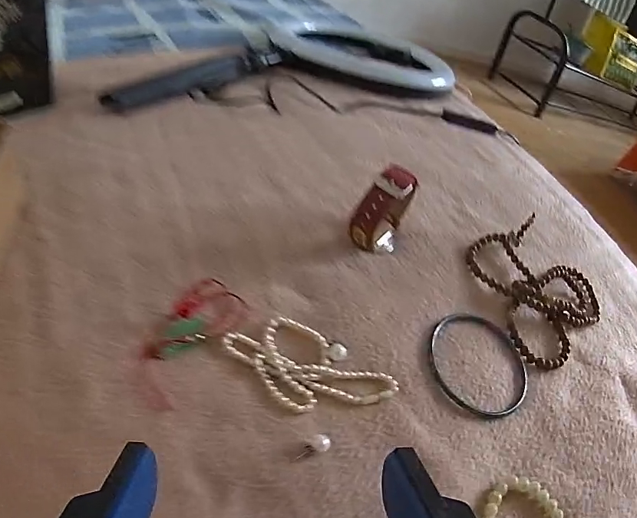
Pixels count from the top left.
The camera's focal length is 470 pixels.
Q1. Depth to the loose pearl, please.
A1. 203 millimeters

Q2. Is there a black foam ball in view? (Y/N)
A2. N

